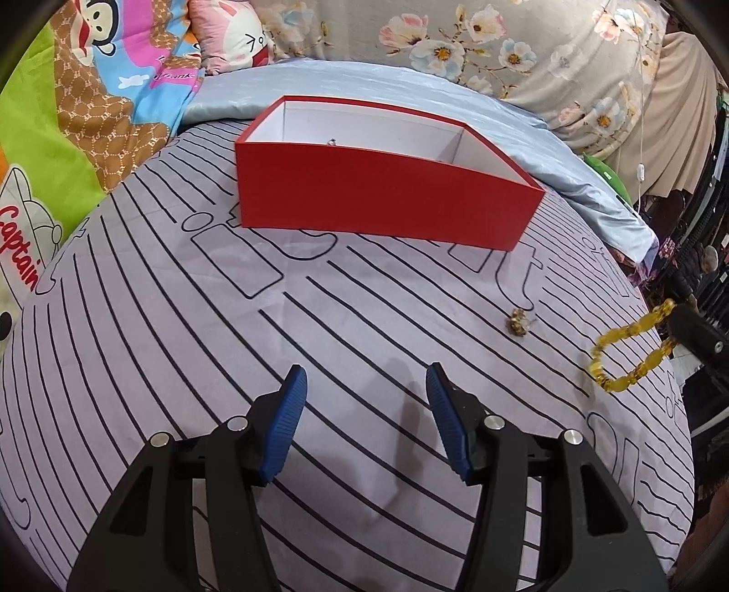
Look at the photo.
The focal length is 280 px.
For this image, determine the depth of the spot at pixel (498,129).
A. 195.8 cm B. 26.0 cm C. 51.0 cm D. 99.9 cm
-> C. 51.0 cm
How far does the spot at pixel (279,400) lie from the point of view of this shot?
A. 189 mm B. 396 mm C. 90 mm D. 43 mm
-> C. 90 mm
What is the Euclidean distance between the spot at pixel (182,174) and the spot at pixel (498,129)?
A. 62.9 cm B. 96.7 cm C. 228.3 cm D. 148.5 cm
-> A. 62.9 cm
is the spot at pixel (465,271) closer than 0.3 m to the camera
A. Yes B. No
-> A. Yes
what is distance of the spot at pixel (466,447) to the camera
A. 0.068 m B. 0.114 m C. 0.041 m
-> A. 0.068 m
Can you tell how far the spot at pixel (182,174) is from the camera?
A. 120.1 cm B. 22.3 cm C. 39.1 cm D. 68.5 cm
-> B. 22.3 cm
